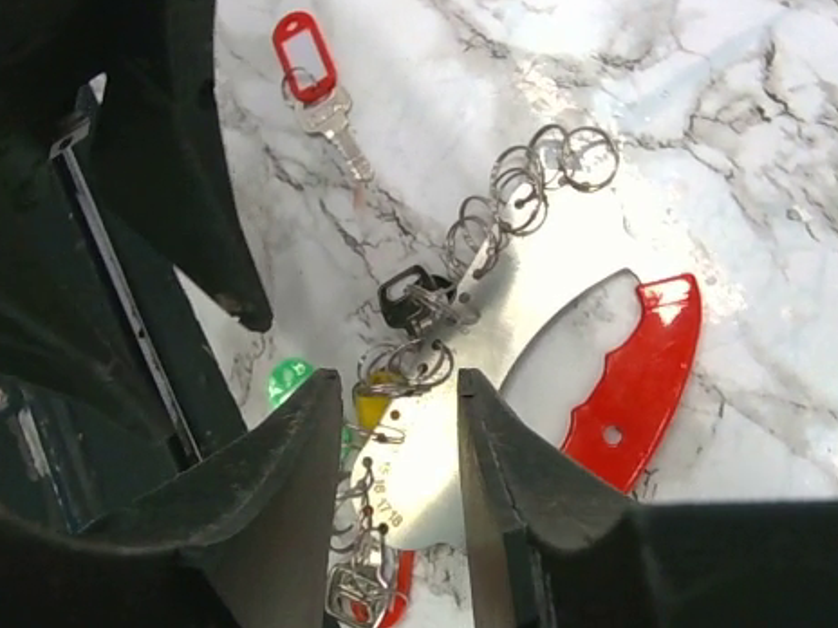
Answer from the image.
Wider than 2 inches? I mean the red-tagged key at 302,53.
no
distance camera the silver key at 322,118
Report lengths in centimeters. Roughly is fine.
31 centimeters
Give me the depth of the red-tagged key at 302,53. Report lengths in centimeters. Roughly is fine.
32 centimeters
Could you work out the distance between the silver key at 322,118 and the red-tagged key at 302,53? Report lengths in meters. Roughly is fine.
0.03 meters
